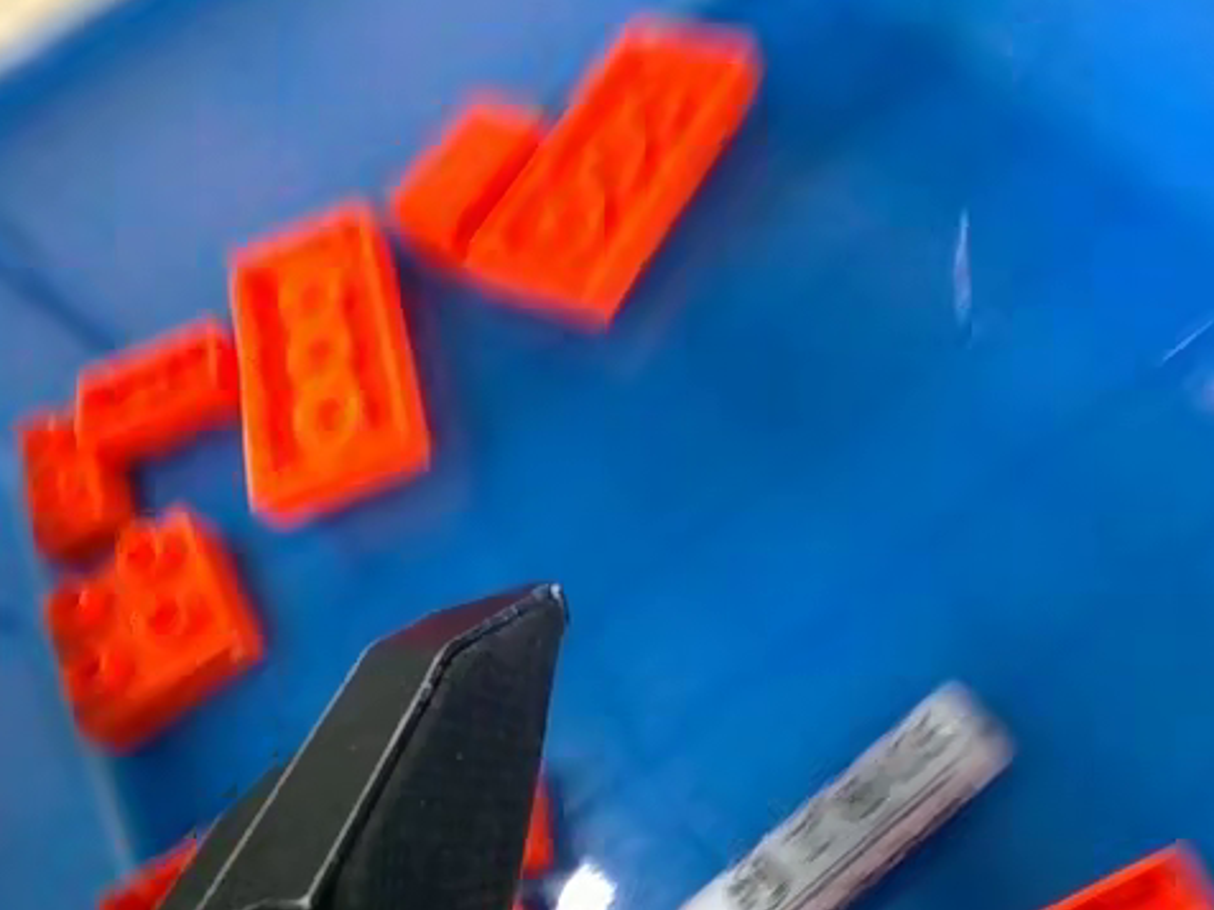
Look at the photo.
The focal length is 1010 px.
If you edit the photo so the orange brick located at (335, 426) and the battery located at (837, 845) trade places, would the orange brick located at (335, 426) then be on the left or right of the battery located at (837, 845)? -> right
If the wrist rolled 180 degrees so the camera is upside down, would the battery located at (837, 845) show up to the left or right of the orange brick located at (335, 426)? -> left
